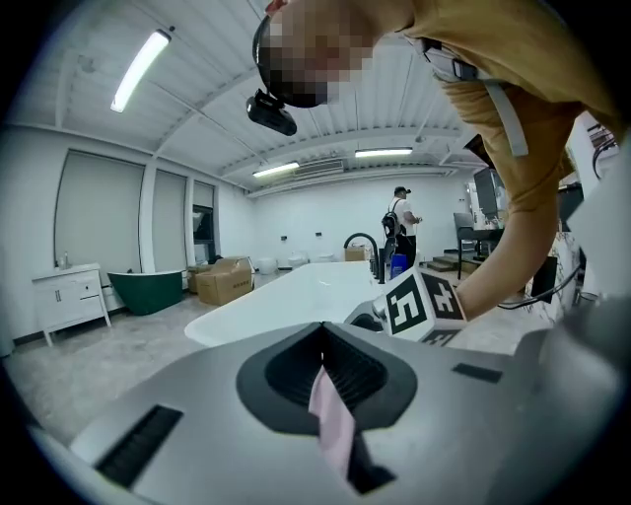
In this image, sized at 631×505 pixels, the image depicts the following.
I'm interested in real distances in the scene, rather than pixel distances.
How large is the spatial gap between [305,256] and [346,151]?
278.9 cm

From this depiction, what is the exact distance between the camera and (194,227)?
2886 mm

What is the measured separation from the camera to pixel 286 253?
4.455 meters

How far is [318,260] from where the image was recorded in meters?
3.607

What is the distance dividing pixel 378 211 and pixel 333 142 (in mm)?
2085

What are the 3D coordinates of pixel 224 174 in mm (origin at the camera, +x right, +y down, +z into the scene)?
(-2292, -1871, 3029)

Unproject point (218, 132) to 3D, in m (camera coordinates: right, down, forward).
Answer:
(-1.704, -2.013, 1.844)

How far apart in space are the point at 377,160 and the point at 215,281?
4.251m

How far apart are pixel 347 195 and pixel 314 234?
1.414m

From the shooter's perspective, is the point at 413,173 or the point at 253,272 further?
the point at 413,173

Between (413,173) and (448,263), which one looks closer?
(448,263)

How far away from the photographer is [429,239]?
11.301ft

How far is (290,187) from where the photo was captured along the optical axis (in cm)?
396.7

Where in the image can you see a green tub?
[149, 288]

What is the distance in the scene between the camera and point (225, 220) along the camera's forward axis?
138.96 inches

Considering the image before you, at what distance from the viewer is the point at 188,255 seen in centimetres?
260.3

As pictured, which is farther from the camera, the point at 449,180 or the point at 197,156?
the point at 449,180

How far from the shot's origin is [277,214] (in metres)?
4.405
